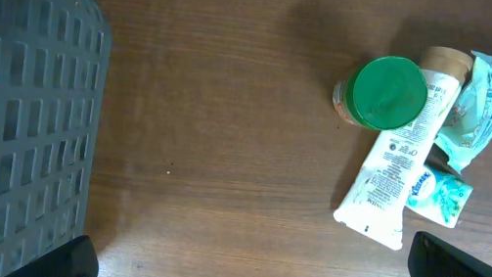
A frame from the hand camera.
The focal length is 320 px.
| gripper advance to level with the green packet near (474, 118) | 8.9 in |
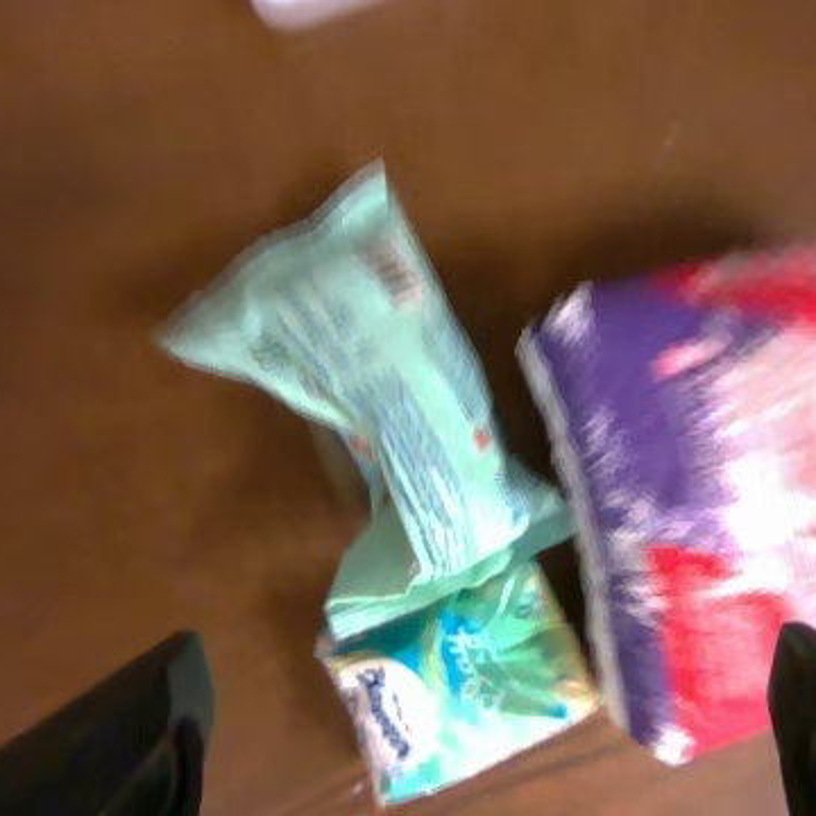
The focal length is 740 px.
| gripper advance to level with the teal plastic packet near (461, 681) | 2.9 in |
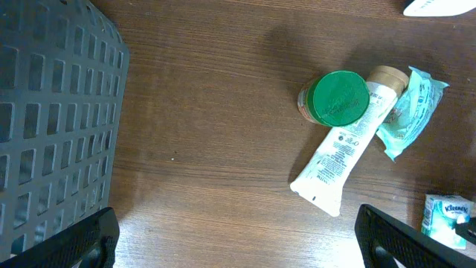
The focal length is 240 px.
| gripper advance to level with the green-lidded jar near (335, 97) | 7.8 in |
